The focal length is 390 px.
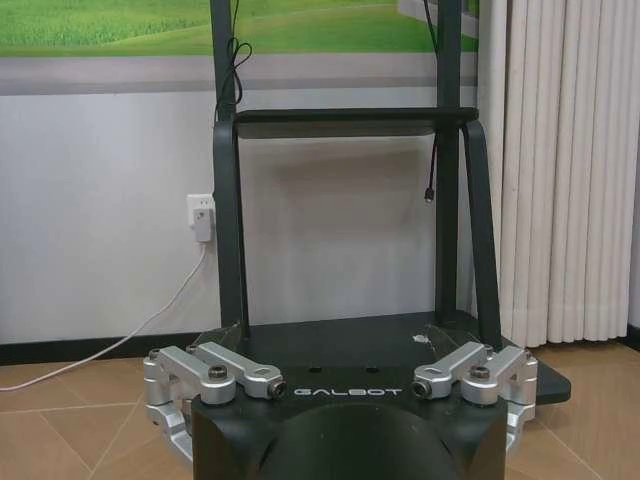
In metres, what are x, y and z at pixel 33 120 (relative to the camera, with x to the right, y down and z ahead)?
(-0.691, -0.300, 0.950)

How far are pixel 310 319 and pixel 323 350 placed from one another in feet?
0.74

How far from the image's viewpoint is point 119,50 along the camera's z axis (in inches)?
37.12

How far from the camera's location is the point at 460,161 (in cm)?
98.9

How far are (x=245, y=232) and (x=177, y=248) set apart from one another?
0.602 feet

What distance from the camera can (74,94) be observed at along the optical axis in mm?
949

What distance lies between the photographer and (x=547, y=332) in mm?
996

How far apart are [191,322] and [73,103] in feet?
2.06

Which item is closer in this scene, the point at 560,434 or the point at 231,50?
the point at 560,434

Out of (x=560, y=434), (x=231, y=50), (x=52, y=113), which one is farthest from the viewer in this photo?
(x=52, y=113)

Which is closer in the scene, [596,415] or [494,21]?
[596,415]

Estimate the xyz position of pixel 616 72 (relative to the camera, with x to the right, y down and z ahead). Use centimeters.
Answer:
(70.3, -39.8, 90.7)

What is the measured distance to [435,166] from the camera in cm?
100.3

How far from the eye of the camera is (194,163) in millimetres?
1001

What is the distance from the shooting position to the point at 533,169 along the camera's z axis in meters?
0.92

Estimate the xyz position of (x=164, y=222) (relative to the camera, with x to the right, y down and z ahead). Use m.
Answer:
(-0.393, -0.053, 1.017)

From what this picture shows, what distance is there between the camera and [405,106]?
1028mm

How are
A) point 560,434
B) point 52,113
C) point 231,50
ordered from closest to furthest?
point 560,434 → point 231,50 → point 52,113

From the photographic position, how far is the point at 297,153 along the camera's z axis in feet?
3.35

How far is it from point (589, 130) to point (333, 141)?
0.61 meters

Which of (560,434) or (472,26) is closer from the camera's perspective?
(560,434)

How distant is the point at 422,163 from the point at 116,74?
0.81 meters

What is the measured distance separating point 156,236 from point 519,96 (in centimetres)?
95.3
